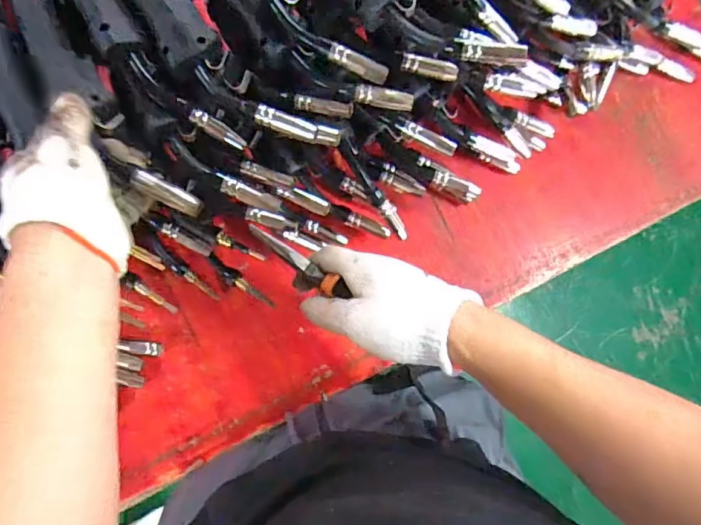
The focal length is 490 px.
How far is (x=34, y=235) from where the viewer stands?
0.290 m

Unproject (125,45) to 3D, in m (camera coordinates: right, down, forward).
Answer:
(-0.192, -0.185, 0.412)

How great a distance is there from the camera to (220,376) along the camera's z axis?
556mm

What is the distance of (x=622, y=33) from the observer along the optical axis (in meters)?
0.592

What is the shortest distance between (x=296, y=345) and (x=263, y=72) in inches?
11.63

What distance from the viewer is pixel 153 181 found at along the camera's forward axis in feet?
1.251

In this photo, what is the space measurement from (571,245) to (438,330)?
36.9 centimetres

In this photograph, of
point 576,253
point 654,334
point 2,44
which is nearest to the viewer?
point 2,44

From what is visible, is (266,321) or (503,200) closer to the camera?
(266,321)

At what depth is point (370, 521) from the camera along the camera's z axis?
13.78 inches

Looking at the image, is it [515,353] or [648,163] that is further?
[648,163]

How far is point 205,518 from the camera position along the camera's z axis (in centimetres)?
39.1

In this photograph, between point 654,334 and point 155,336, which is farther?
point 654,334

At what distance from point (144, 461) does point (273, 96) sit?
1.352 ft

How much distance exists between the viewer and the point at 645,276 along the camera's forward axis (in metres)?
1.456

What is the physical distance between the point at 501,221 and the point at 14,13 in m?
0.556

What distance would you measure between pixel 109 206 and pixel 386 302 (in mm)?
202

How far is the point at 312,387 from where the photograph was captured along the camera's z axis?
560 mm

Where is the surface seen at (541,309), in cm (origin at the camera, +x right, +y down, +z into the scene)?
(55.6, 13.8, 141.8)

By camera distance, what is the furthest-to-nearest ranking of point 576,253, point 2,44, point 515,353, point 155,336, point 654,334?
point 654,334 → point 576,253 → point 155,336 → point 2,44 → point 515,353

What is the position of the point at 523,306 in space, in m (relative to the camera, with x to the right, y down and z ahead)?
(0.505, 0.128, 1.424)

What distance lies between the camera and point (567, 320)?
141.3 cm

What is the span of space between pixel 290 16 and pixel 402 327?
289 millimetres
